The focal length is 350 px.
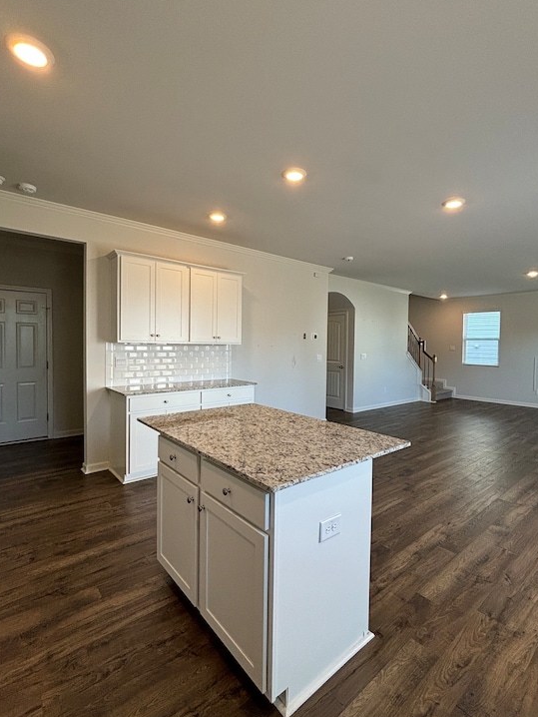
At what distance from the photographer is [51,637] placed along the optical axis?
1707 mm

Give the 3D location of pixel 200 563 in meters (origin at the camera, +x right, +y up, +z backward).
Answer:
(-0.33, -1.00, -1.70)

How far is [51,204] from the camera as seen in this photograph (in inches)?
135

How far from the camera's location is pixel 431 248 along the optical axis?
15.2ft

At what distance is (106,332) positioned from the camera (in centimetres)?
384

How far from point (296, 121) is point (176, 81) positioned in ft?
2.27

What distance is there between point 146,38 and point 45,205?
8.24 feet

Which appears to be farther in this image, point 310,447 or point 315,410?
point 315,410

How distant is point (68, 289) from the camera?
5263 millimetres

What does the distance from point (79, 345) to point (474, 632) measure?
565 cm

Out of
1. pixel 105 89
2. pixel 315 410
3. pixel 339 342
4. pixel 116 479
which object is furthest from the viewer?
pixel 339 342

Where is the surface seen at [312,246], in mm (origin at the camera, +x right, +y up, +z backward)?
(604, 1535, -4701)

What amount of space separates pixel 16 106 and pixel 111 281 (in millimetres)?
1938

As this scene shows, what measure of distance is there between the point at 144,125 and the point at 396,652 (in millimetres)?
3145

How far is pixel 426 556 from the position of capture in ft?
7.74

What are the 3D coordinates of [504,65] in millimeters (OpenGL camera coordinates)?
(1087, 1351, -1556)

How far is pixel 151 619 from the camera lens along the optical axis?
182cm

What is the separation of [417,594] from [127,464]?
2.72m

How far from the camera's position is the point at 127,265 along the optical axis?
143 inches

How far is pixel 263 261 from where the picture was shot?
5.17m

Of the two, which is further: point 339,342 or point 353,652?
point 339,342

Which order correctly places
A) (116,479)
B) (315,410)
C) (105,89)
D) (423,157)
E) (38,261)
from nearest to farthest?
(105,89) → (423,157) → (116,479) → (38,261) → (315,410)

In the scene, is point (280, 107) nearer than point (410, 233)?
Yes
